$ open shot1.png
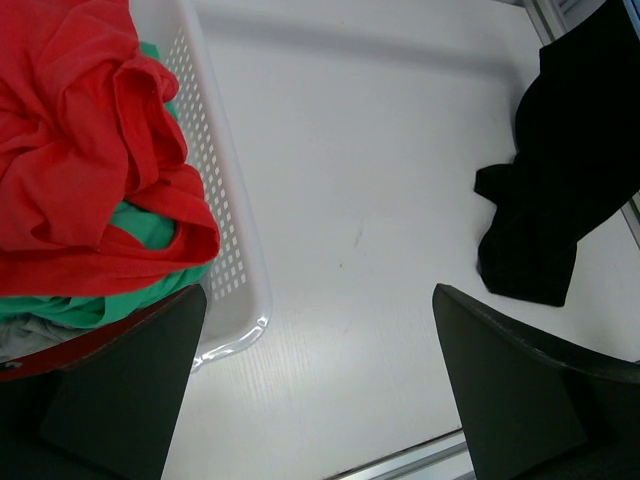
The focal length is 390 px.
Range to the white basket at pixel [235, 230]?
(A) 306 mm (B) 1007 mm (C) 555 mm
A
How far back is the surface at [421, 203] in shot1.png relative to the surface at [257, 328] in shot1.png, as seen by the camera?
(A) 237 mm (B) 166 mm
A
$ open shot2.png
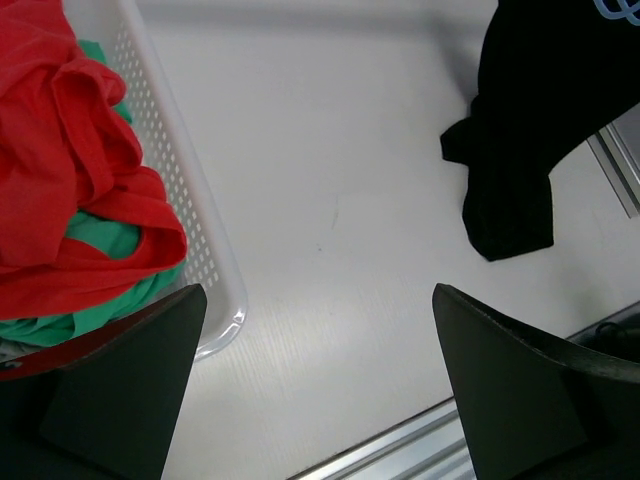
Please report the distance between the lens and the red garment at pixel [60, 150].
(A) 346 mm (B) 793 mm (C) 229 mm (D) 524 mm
C
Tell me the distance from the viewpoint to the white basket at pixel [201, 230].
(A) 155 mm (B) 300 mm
B
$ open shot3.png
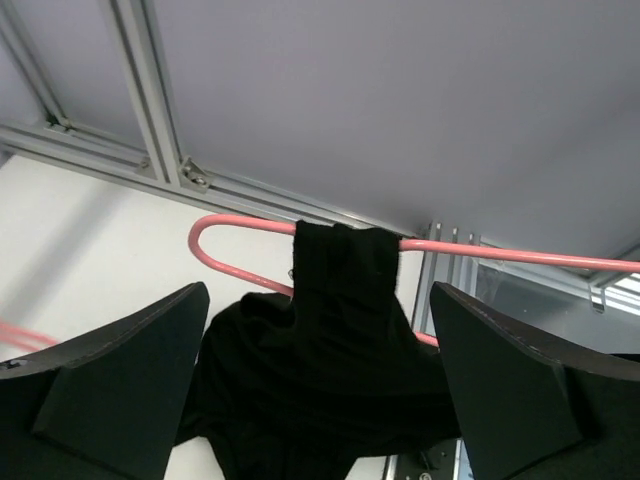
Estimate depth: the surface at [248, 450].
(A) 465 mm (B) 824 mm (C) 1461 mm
A
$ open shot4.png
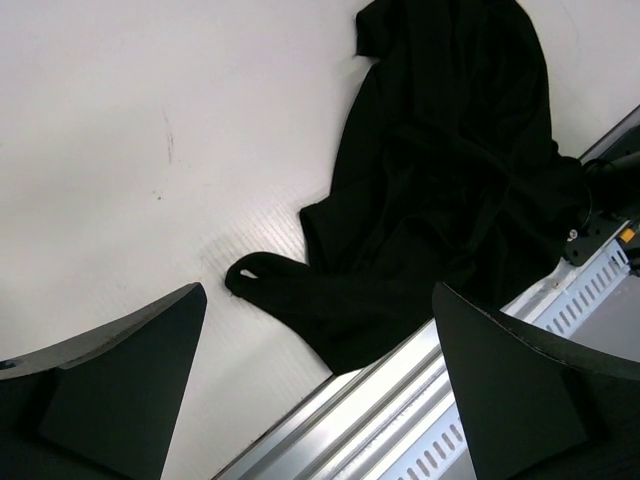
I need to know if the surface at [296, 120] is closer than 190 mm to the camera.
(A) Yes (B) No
B
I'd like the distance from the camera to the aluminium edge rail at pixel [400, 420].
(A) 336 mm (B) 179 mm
A
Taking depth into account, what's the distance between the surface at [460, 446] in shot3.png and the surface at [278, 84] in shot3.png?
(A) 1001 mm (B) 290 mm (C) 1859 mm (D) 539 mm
D
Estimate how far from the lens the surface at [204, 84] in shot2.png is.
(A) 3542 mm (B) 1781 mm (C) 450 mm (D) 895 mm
C
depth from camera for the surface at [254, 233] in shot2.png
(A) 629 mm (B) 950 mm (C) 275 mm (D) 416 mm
D
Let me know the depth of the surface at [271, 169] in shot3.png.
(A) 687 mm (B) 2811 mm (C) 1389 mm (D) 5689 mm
A
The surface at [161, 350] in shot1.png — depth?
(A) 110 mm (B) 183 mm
A
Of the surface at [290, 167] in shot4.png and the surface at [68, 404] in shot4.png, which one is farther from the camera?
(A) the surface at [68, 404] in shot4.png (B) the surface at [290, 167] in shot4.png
B
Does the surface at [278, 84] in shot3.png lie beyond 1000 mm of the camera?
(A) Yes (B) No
B
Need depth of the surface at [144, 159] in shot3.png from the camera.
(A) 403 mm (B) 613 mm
B
